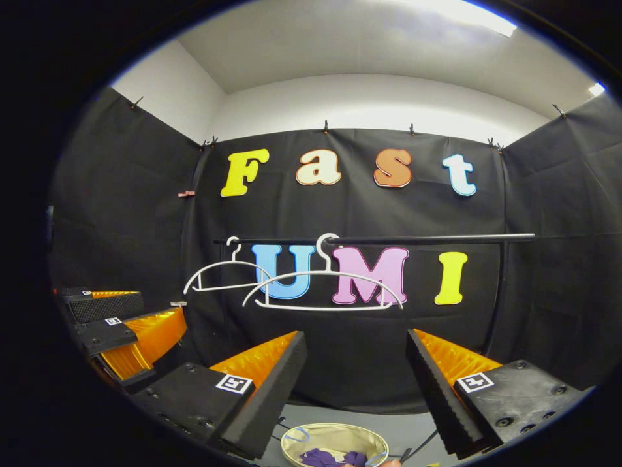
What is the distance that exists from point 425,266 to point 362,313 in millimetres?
390

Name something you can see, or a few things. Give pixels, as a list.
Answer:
- purple cloth [326, 458]

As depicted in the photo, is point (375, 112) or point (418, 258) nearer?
point (418, 258)

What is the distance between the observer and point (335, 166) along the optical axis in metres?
1.034

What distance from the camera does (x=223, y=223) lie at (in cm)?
111.5

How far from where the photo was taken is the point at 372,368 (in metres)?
0.826

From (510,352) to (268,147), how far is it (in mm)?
1907

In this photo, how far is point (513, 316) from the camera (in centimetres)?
59.3

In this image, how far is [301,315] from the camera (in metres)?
0.952

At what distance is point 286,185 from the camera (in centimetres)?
106.8

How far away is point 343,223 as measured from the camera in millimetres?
980

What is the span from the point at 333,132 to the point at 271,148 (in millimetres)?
377

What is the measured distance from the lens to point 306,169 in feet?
3.488

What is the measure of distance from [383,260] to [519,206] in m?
0.847

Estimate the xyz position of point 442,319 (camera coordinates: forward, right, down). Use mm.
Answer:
(788, 619, 486)

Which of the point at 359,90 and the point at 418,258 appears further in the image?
the point at 359,90

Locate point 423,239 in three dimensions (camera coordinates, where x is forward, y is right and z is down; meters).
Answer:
(0.341, 0.204, 0.012)
